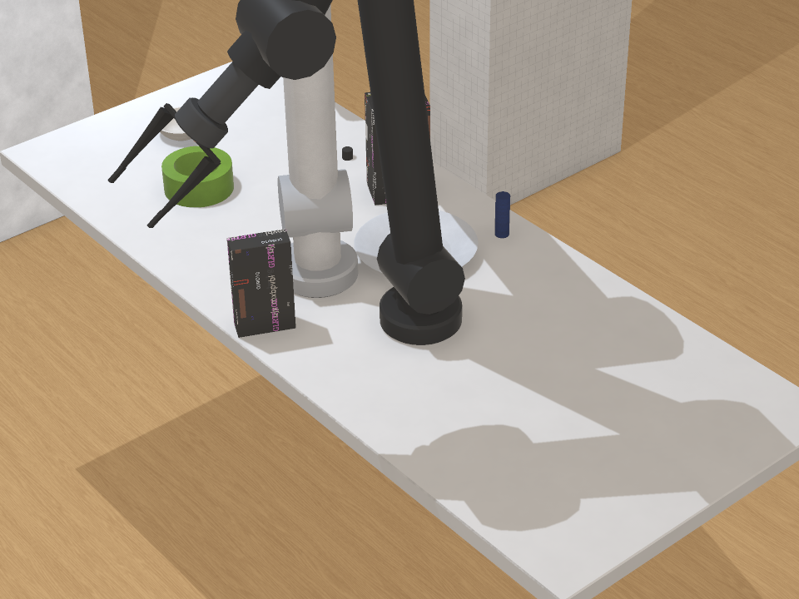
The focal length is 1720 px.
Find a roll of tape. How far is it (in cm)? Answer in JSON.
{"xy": [207, 188], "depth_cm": 280.6}
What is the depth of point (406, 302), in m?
2.510
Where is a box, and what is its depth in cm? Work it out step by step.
Position in the image: (261, 283)
Edges: (230, 285), (292, 280)
Size in pixels = √((292 − 230)² + (285 − 280)²) = 62 px
Physical size ≈ 9.0 cm
Distance from the camera = focal length × physical size ÷ size in pixels = 1720 × 9.0 ÷ 62 = 249.7 cm
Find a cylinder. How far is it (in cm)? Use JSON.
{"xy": [502, 215], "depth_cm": 271.5}
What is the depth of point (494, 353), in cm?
250.2
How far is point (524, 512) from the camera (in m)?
2.235
